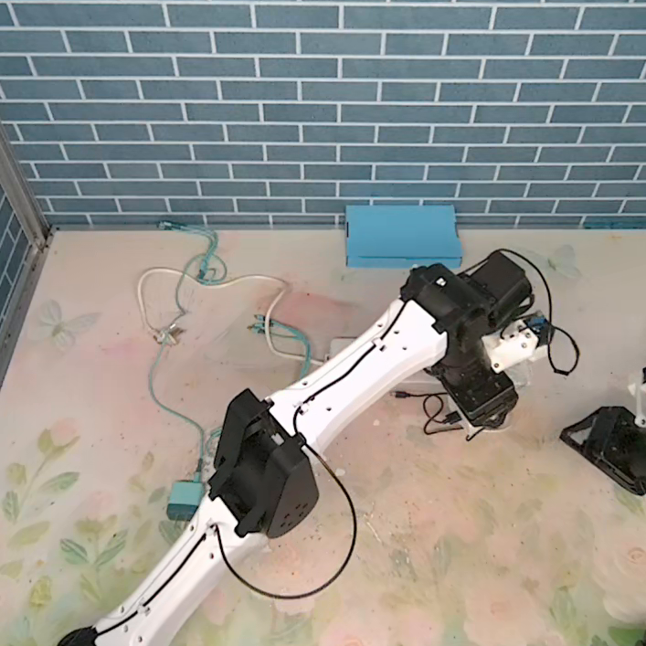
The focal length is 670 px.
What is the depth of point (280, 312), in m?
1.105
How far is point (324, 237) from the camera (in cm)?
123.1
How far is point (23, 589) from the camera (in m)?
0.837
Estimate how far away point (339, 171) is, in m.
1.181
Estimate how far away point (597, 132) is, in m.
1.123
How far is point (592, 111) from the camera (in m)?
1.089
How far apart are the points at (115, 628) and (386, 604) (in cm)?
33.3
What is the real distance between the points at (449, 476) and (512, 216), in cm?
54.7
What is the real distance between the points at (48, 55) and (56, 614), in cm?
77.6
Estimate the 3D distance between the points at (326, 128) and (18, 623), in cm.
81.9
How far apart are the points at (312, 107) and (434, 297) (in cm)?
53.3
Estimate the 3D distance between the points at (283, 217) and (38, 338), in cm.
47.4
